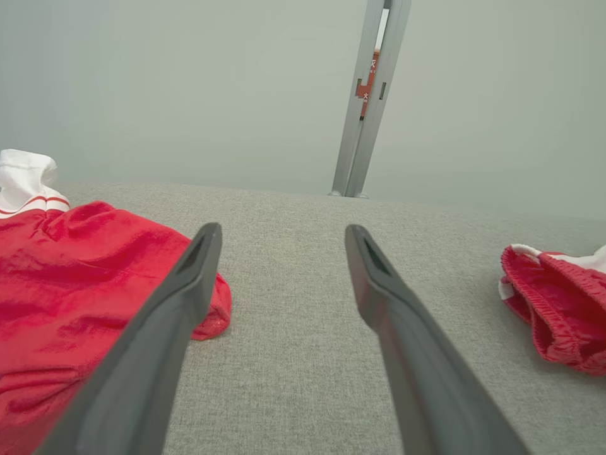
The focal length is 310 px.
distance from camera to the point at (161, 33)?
0.56 metres or so.
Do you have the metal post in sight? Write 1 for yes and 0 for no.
1
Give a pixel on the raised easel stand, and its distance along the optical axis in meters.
I can't tell, because I don't see any raised easel stand.
